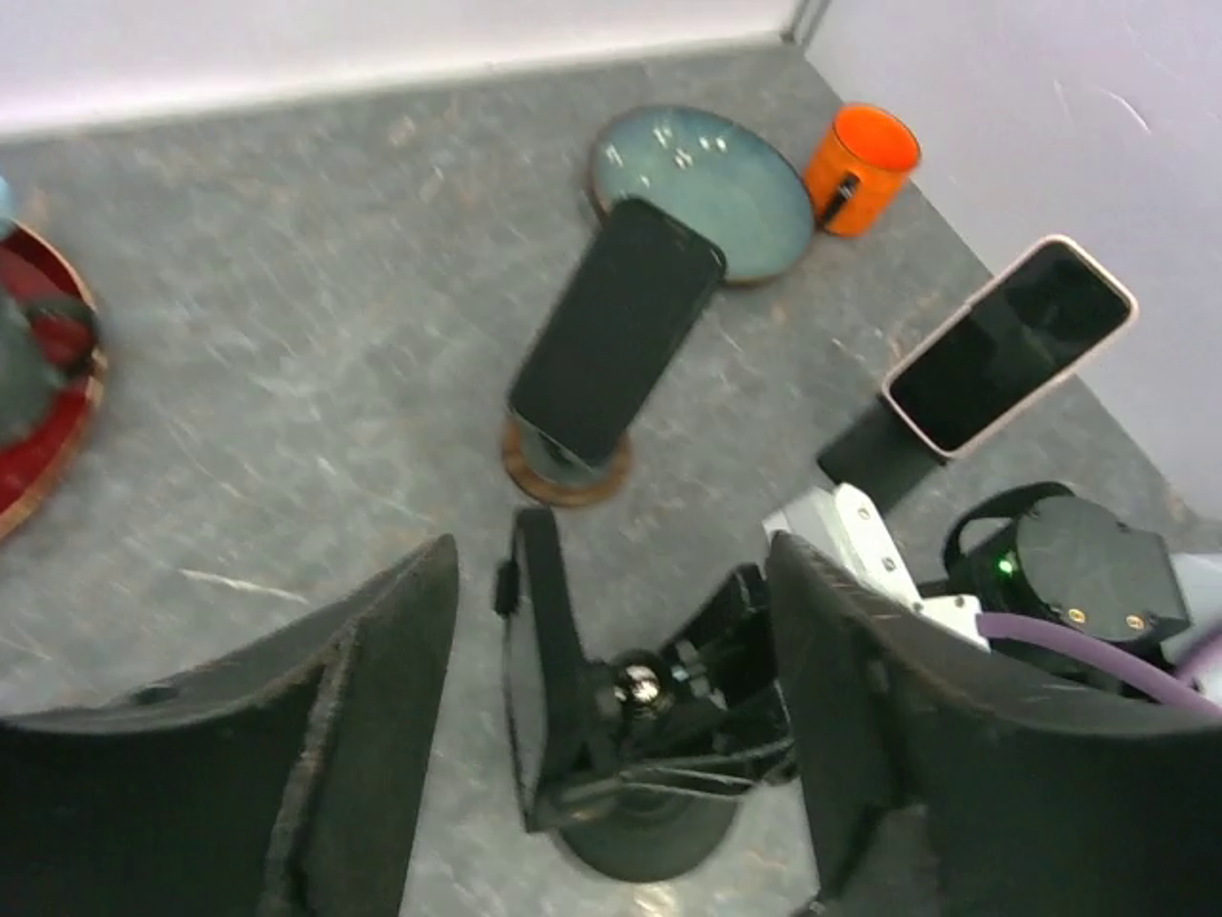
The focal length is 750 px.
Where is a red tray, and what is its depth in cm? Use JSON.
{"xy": [35, 268], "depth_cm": 48.0}
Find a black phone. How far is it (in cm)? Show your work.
Position in the image: (646, 277)
Edge pixels: (545, 437), (680, 222)
Size in the image = √((680 − 545)² + (437 − 222)²) = 254 px
Physical size ≈ 14.8 cm
Depth = focal length × physical size ÷ size in the image = 750 × 14.8 ÷ 254 = 43.7 cm
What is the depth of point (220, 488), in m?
0.454
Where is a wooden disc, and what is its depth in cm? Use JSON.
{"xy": [524, 476], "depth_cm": 50.4}
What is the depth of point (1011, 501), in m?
0.289
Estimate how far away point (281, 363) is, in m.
0.504
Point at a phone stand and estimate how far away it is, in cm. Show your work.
Position in the image: (875, 457)
Edge pixels: (846, 429), (909, 490)
Size in the image = √((909 − 846)² + (490 − 429)²) = 88 px
Physical size ≈ 6.8 cm
Depth = focal length × physical size ÷ size in the image = 750 × 6.8 ÷ 88 = 58.0 cm
